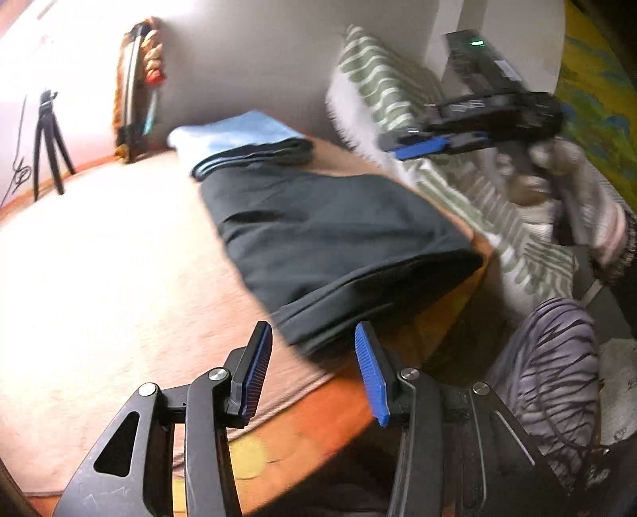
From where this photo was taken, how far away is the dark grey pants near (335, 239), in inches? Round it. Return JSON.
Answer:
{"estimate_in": 8}
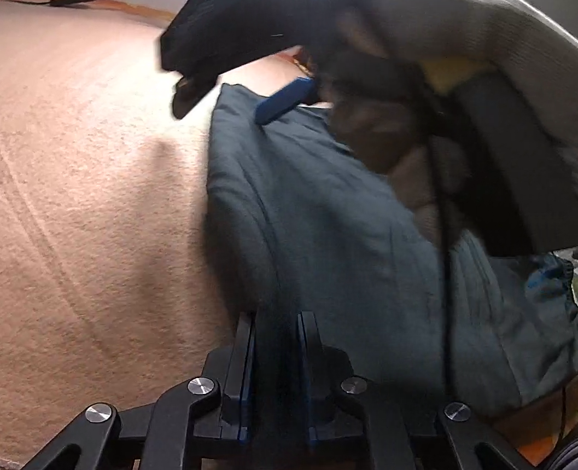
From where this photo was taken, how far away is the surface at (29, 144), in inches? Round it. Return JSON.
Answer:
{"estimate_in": 5}
